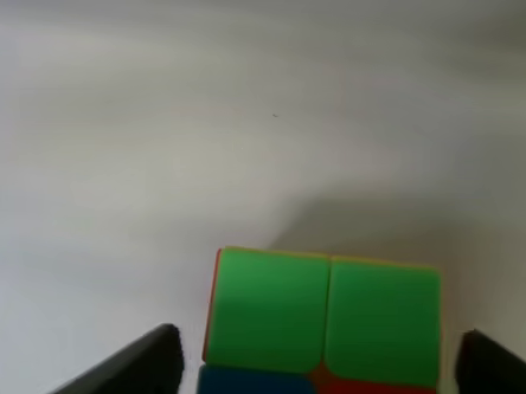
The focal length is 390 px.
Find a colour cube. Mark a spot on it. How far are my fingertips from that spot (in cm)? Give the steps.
Where the fingertips would meet: at (321, 335), depth ≈ 9.9 cm
Colour cube: at (324, 338), depth ≈ 9.2 cm
Forward = object depth - fingertip depth = 9.2 - 9.9 = -0.7 cm
Right of the fingertips ≈ 0.1 cm
Down from the fingertips ≈ -0.2 cm
Total distance = √(forward² + right² + down²) = √((-0.7)² + 0.1² + (-0.2)²) = 0.7 cm
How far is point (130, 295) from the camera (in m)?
0.14
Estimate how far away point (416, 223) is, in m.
0.15
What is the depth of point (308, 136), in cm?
15.9
